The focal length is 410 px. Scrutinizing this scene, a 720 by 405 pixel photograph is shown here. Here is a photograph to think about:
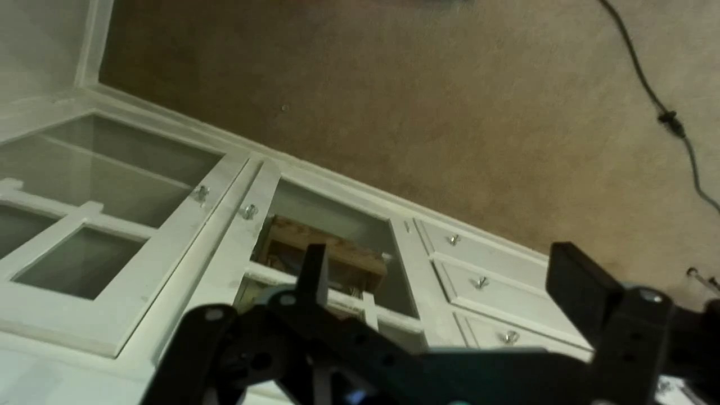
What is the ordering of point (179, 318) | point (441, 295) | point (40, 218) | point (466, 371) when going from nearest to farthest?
point (466, 371) → point (179, 318) → point (40, 218) → point (441, 295)

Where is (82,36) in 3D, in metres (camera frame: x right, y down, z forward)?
(-0.771, -0.465, 1.141)

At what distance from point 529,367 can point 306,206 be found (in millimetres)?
1093

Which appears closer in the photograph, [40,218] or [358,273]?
[40,218]

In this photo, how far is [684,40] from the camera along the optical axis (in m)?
1.229

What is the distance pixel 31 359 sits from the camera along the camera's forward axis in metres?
0.423

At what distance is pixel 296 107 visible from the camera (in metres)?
1.275

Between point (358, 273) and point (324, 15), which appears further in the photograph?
point (324, 15)

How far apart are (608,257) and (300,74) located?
1279mm

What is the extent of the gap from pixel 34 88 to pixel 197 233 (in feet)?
2.145

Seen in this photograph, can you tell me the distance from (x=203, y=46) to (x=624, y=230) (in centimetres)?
153.5

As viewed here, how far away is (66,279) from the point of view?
0.569m

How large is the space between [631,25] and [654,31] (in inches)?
2.93

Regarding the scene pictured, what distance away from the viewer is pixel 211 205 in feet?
2.857

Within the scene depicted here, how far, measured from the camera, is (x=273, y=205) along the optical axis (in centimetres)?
107.8

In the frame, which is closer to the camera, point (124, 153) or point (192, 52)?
point (124, 153)

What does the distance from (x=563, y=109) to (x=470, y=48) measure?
36.3 cm

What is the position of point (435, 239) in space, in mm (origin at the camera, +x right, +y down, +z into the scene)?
(217, 104, 1230)

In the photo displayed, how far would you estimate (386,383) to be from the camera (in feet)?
0.256

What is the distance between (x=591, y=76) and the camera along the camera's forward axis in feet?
4.141

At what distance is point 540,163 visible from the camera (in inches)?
54.03

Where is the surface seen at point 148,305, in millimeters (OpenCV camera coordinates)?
(-290, 136, 559)

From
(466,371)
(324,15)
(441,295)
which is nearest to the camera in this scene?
(466,371)
